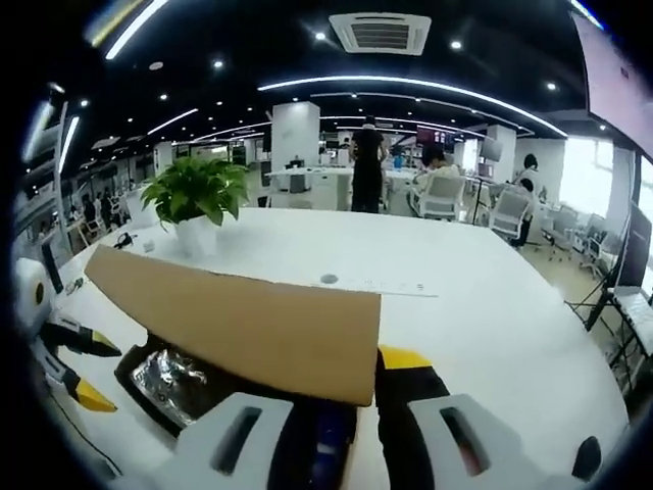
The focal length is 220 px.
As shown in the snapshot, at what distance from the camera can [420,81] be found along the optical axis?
9.113ft

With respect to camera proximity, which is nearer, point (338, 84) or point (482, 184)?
point (482, 184)

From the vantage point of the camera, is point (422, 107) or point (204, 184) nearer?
point (204, 184)

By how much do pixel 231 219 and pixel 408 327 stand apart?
893 mm

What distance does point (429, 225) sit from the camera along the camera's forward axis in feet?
2.952

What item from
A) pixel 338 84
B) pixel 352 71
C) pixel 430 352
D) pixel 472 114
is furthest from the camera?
pixel 472 114

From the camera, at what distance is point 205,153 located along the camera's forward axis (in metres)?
5.180

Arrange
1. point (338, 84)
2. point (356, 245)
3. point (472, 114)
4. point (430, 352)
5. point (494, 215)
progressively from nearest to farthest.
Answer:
point (430, 352) → point (356, 245) → point (494, 215) → point (338, 84) → point (472, 114)

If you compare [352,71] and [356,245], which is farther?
[352,71]

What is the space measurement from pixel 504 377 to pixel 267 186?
570.2 centimetres

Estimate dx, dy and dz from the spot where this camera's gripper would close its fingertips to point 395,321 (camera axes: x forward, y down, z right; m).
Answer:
(0.247, 0.077, 0.085)

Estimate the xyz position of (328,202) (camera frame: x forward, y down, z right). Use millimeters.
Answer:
(3185, -703, -225)

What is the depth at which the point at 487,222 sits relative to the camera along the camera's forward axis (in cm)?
224.8

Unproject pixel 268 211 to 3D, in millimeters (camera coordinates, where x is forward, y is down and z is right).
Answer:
(1030, -189, -374)

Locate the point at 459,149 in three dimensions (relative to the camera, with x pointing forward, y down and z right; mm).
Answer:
(4809, -2732, 3188)

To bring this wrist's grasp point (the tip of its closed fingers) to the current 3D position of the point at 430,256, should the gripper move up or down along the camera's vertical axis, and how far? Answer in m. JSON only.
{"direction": "up", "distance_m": 0.033}

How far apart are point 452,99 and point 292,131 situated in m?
4.116

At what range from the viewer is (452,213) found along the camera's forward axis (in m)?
2.285

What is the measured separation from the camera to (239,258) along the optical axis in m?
0.572

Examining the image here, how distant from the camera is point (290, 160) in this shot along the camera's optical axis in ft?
16.768

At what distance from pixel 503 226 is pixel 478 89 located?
110.78 inches

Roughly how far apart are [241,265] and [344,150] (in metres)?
5.351

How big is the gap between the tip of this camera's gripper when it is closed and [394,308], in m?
0.299

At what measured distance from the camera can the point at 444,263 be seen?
1.881 feet

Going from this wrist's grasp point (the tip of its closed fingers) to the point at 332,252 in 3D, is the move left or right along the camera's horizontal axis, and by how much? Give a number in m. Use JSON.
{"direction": "left", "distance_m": 0.043}

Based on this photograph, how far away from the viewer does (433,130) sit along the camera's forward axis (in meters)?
2.713

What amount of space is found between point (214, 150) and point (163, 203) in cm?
646.1
